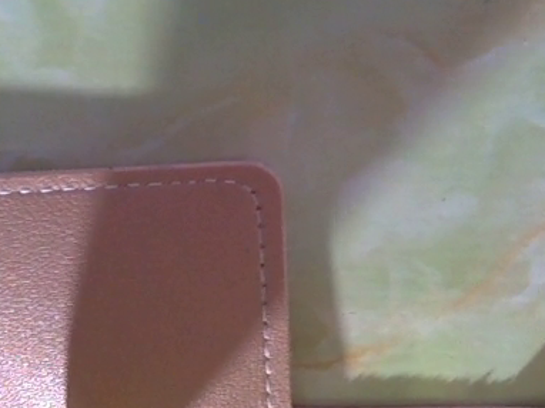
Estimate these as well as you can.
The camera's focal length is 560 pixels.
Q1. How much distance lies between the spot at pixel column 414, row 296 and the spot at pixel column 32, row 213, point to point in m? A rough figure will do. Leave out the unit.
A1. 0.06

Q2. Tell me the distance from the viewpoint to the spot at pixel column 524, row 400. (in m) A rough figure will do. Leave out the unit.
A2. 0.09

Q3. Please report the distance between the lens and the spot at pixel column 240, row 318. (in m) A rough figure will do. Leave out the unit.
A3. 0.08

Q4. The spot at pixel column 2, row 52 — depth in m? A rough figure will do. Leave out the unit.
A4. 0.08

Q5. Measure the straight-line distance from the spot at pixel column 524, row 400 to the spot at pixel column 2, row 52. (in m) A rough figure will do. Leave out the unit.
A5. 0.09

